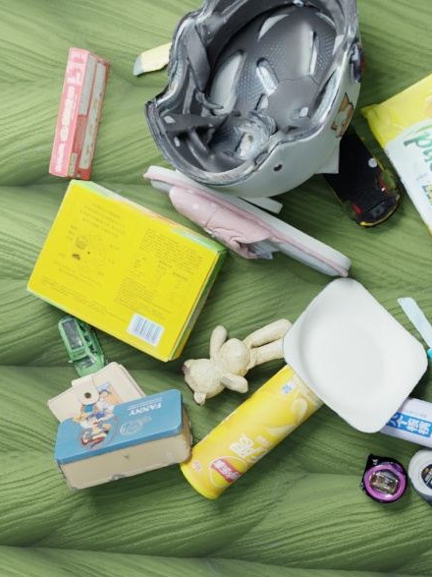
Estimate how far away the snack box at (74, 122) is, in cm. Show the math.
Opposite edges: (90, 51), (69, 178)
True size across the line of sight ≈ 15.9 cm
Size in the image = √((90 − 69)² + (178 − 51)²) = 129 px
Focal length ≈ 900 px
Depth = focal length × true size / size in the image = 900 × 15.9 / 129 = 110.9 cm
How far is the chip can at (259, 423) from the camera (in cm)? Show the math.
Opposite edges: (190, 485), (304, 383)
True size across the line of sight ≈ 19.3 cm
Size in the image = √((304 − 190)² + (485 − 383)²) = 153 px
Depth = focal length × true size / size in the image = 900 × 19.3 / 153 = 113.5 cm
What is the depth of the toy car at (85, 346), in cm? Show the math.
Opposite edges: (67, 315), (90, 374)
True size across the line of sight ≈ 8.3 cm
Size in the image = √((90 − 67)² + (374 − 315)²) = 63 px
Depth = focal length × true size / size in the image = 900 × 8.3 / 63 = 118.6 cm
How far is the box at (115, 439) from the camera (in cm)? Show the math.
Opposite edges: (55, 459), (188, 422)
True size across the line of sight ≈ 17.6 cm
Size in the image = √((188 − 55)² + (459 − 422)²) = 138 px
Depth = focal length × true size / size in the image = 900 × 17.6 / 138 = 114.8 cm
